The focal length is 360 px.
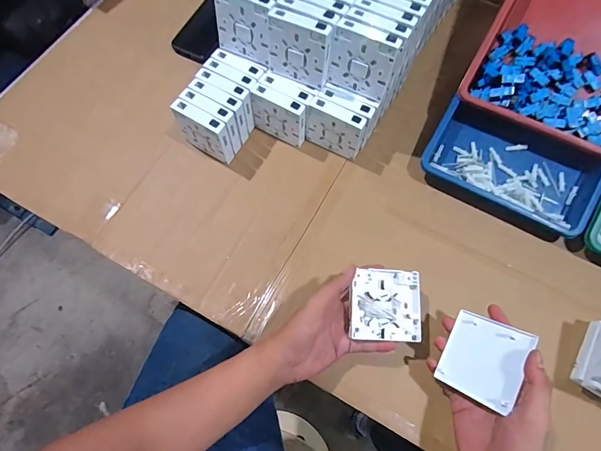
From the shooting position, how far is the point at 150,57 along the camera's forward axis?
66.8 cm

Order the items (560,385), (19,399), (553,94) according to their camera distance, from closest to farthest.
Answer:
(560,385) → (553,94) → (19,399)

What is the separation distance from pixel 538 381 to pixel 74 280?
52.66 inches

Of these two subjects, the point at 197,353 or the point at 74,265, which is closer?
the point at 197,353

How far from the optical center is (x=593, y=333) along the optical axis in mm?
467

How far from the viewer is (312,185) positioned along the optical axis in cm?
56.5

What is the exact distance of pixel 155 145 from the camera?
0.60m

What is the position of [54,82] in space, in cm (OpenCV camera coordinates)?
(-43.2, -25.2, 63.5)

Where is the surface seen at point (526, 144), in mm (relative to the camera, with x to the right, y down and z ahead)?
(347, -124, 553)

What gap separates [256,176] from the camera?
576 millimetres

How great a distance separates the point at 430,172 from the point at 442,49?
0.27 m

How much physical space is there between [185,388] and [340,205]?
12.90 inches

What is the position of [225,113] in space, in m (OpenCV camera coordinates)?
(-0.108, -0.161, 0.519)

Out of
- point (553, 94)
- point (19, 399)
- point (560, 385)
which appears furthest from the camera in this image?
point (19, 399)

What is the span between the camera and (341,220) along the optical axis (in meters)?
0.56

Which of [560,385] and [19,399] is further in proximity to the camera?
[19,399]

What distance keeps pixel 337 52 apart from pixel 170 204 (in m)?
0.34

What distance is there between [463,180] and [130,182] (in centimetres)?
52.2

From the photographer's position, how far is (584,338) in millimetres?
475

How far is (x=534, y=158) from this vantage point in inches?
21.60

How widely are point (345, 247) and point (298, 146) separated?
7.21 inches

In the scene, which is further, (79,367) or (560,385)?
(79,367)

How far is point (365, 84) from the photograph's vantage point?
0.51 metres
